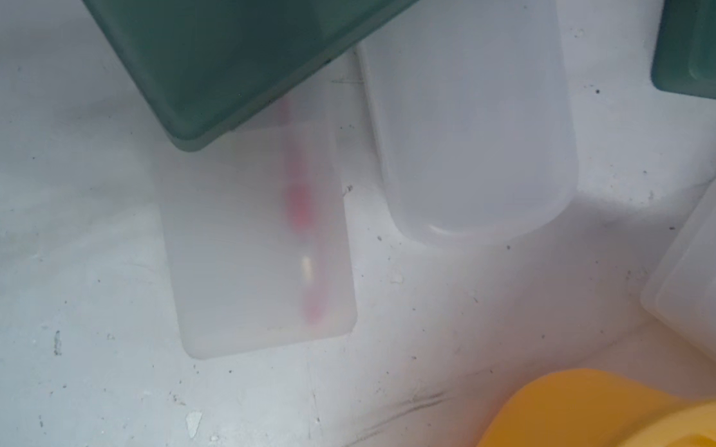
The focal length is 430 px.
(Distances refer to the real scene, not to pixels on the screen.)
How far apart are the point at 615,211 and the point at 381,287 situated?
10.9 cm

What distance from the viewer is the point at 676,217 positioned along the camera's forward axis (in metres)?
0.221

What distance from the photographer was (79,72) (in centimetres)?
15.8

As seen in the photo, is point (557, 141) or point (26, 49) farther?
point (557, 141)

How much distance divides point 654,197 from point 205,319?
0.670 ft

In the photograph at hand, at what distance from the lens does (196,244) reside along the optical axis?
0.563ft

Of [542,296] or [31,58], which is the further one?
[542,296]

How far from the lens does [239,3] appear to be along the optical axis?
126mm

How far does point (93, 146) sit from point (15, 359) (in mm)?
89

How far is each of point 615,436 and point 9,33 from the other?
246 millimetres

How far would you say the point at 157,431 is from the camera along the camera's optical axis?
0.562ft

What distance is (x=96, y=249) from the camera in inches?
6.39

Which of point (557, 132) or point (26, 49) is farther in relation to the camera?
point (557, 132)

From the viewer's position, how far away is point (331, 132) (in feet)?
0.597

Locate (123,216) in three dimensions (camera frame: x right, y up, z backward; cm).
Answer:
(-9.6, 0.3, -16.4)

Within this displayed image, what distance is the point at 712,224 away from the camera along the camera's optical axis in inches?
8.24

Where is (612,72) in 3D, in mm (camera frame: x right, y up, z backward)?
(105, 59, -209)

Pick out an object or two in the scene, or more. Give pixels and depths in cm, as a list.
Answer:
- flat frosted case [259, 249]: 17.8 cm
- yellow storage box [548, 410]: 16.9 cm
